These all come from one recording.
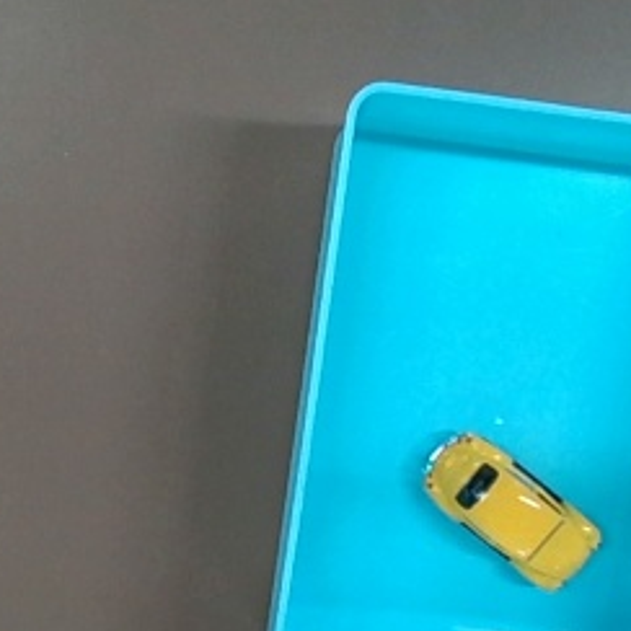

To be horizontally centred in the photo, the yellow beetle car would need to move left.
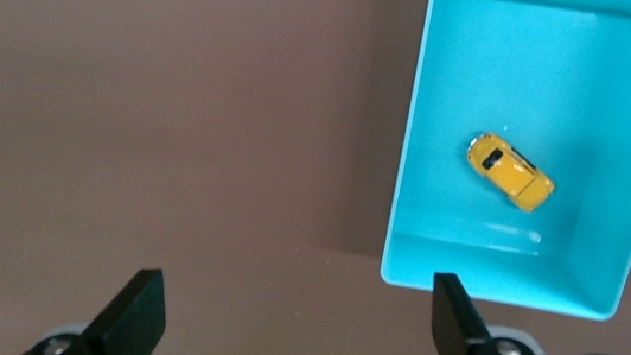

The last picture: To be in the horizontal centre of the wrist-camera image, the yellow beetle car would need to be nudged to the left.
